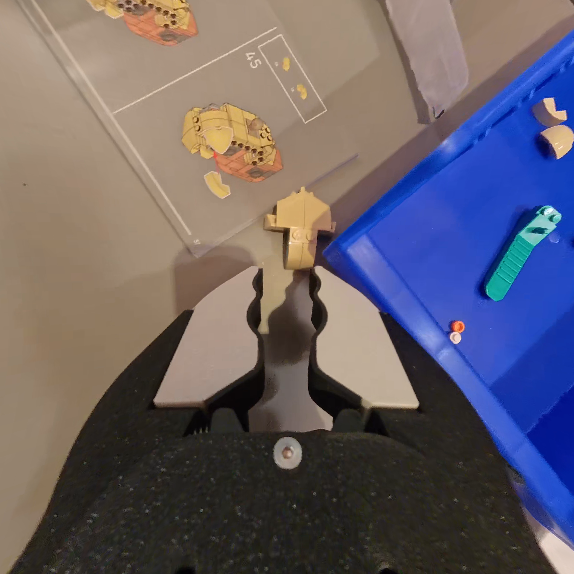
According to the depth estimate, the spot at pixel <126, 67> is 14.2 cm from the camera.
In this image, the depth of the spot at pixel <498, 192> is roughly 17.0 cm.
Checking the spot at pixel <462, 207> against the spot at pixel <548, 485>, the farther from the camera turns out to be the spot at pixel <462, 207>.
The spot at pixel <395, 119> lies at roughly 16.4 cm from the camera.
